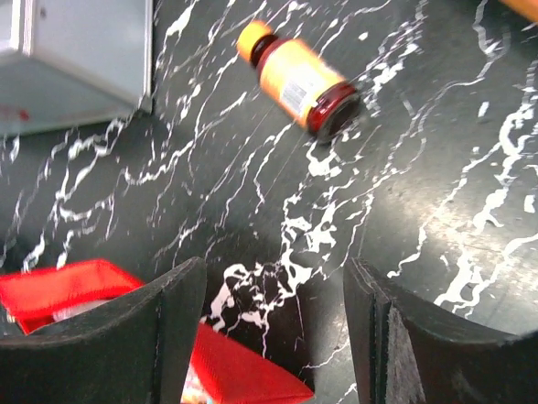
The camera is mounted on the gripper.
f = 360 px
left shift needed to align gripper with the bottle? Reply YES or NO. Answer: NO
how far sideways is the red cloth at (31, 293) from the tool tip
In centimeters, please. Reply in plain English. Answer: 14.3 centimeters to the left, roughly.
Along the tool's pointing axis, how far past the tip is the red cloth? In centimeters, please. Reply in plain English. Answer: 2.0 centimeters in the pointing direction.
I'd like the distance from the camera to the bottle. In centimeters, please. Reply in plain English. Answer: I'd say 23.2 centimeters.
